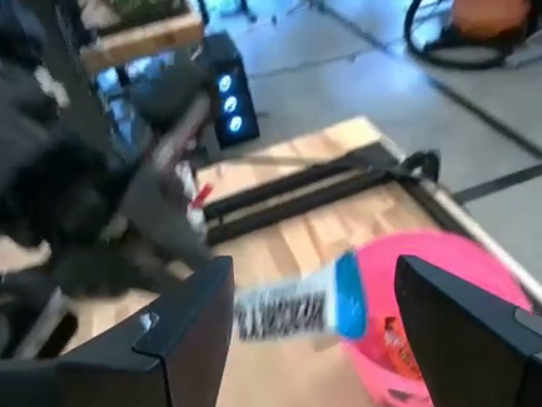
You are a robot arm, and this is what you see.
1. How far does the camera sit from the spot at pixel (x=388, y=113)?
Estimated at 225.5 centimetres.
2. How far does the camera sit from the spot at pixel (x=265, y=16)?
Estimated at 381.5 centimetres.
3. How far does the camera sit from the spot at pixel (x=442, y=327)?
Estimated at 8.1 centimetres.
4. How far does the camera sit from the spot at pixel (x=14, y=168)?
Estimated at 15.9 centimetres.
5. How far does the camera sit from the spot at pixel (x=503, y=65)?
Estimated at 241.6 centimetres.
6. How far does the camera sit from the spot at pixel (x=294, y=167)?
Estimated at 65.9 centimetres.
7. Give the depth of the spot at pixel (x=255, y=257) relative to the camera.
53.7 centimetres from the camera.
